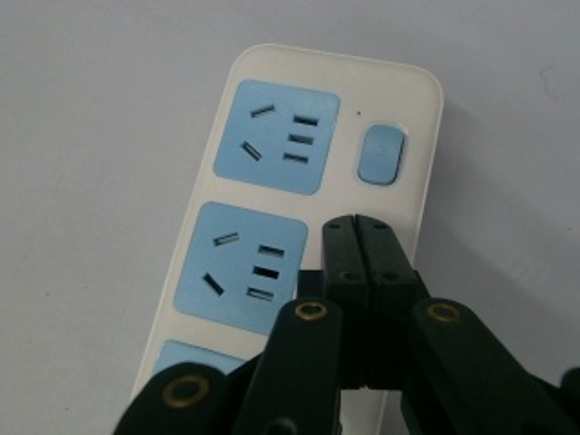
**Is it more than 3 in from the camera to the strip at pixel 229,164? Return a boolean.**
True

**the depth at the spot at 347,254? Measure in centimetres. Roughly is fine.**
8 cm.

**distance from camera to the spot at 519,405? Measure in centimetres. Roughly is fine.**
5 cm.

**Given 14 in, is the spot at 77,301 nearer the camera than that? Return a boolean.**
True

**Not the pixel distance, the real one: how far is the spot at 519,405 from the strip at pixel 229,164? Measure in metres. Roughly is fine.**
0.10 m.

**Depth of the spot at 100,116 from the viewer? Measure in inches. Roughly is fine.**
7 in.

